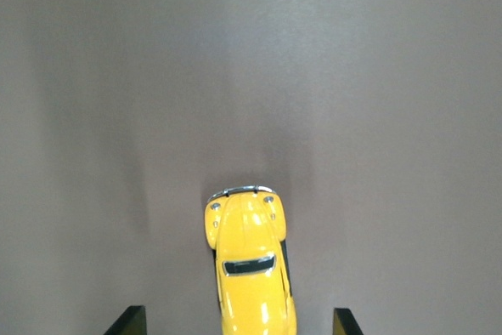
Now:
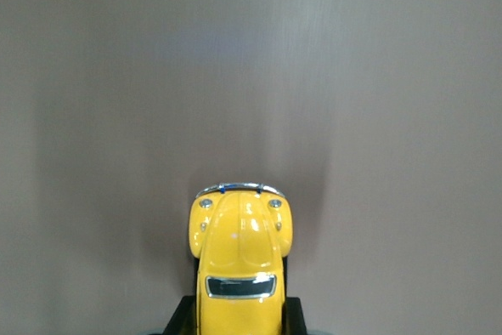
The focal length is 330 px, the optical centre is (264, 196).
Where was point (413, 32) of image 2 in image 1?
[367, 124]
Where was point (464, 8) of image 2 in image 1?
[405, 100]
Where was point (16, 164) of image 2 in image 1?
[89, 268]
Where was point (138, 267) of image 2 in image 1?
[185, 329]
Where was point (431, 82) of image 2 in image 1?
[388, 159]
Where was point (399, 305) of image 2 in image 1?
[390, 331]
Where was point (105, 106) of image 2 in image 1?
[146, 218]
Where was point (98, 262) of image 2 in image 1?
[155, 329]
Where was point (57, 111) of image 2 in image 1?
[113, 227]
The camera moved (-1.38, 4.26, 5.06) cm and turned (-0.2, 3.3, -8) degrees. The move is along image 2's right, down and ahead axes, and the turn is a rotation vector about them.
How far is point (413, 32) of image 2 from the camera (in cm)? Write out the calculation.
Same point in image 1: (367, 124)
Lens distortion: small
Corrected for the turn = (367, 124) rotated by (0.2, -3.3, 8) degrees = (355, 138)
Disparity in y = 138 - 32 = 106 px
Pixels from centre = 138 - 196 = -58 px
Depth = (focal length * move down - pixels from centre * move ahead) / disparity = (330 * 4.26 - (-58) * 5.06) / 106 = (1405.8 - (-293.48)) / 106 = 1699.28 / 106 = 16.0 cm
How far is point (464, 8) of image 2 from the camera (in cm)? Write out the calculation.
Same point in image 1: (405, 100)
Lens distortion: small
Corrected for the turn = (405, 100) rotated by (0.2, -3.3, 8) degrees = (395, 120)
Disparity in y = 120 - 8 = 112 px
Pixels from centre = 120 - 196 = -76 px
Depth = (focal length * move down - pixels from centre * move ahead) / disparity = (330 * 4.26 - (-76) * 5.06) / 112 = (1405.8 - (-384.56)) / 112 = 1790.36 / 112 = 16.0 cm
